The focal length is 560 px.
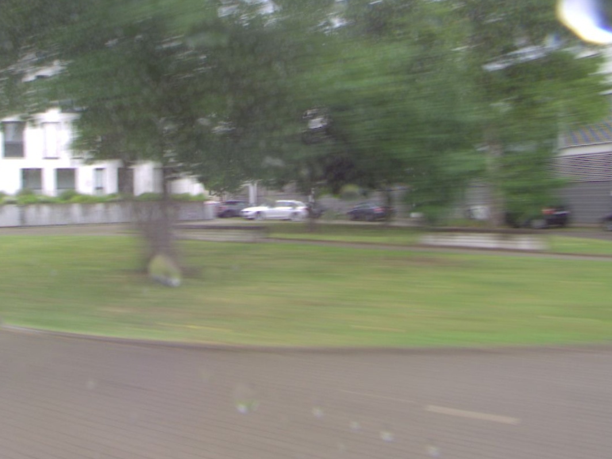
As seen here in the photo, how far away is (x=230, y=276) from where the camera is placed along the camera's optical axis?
991cm

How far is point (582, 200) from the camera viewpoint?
111 feet

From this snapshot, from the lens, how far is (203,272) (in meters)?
10.3

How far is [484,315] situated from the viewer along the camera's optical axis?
6656mm

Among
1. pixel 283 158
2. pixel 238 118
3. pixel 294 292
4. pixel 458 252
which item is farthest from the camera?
pixel 458 252

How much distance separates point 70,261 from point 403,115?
7.73 meters

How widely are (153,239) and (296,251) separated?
4.86m

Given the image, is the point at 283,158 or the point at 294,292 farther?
the point at 283,158

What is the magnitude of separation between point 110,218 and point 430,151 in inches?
1034

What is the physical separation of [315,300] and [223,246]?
7530 millimetres

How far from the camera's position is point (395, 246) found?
1654 cm

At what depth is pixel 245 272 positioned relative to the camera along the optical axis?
1052cm

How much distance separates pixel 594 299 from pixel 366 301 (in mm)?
2885

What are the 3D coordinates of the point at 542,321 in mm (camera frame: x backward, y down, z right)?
(-6502, 942, 2464)

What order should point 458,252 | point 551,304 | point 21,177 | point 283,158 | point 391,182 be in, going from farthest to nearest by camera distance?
point 21,177, point 458,252, point 391,182, point 283,158, point 551,304

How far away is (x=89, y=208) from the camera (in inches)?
1299

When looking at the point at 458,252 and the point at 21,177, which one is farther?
the point at 21,177

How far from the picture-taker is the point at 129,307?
278 inches

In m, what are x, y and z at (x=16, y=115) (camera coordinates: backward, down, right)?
(-12.32, -2.56, -6.76)

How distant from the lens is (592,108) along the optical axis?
21.6 metres

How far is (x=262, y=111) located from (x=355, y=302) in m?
3.13

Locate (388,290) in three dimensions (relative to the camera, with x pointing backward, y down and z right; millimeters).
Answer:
(-8609, 863, 1175)

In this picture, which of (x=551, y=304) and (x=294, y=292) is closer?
(x=551, y=304)
